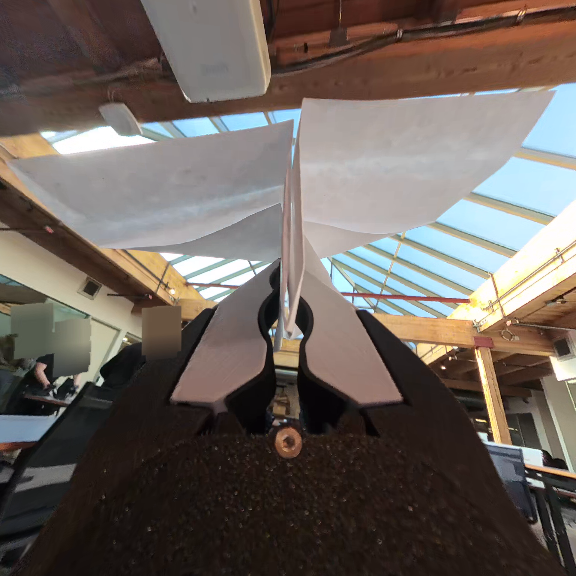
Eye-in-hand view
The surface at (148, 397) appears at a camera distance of 0.2 ft.
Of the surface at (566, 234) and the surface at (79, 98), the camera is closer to the surface at (79, 98).
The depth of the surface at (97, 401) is 4.1 ft.
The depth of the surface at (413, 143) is 0.3 ft.
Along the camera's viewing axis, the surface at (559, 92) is 8.9 ft out.
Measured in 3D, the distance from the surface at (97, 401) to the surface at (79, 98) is 7.5 ft.
